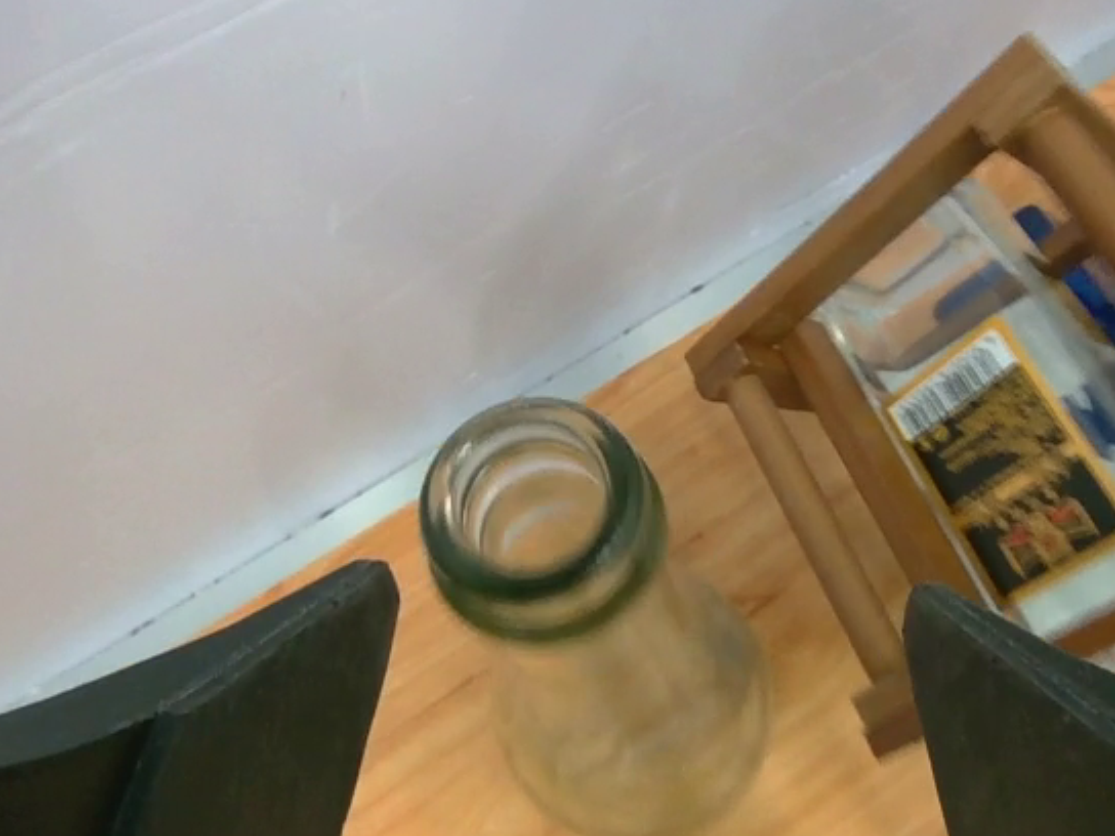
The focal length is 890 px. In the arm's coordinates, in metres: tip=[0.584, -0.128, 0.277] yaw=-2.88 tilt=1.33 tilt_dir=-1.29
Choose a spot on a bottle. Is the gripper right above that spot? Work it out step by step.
Bottle: pixel (535, 556)
Where the gripper would land: (646, 592)
Offset right in the picture ~ -0.010 m
Offset up in the picture ~ -0.009 m (as if seen from straight overhead; perspective puts the point's pixel above the landing spot)
Picture right, in the arm's axes = (cos(yaw), sin(yaw)) = (cos(-2.88), sin(-2.88)) = (-0.966, -0.259)
Picture up, in the arm's axes = (-sin(yaw), cos(yaw)) = (0.259, -0.966)
Move = offset right * picture right + offset up * picture up = -0.010 * (-0.966, -0.259) + (-0.009) * (0.259, -0.966) = (0.007, 0.011) m
Goal = tip + move = (0.584, -0.128) + (0.007, 0.011) = (0.591, -0.117) m
Distance to move = sqrt(0.007**2 + 0.011**2) = 0.013 m
Lined up (within 0.02 m)? 0.013 < 0.02, so yes
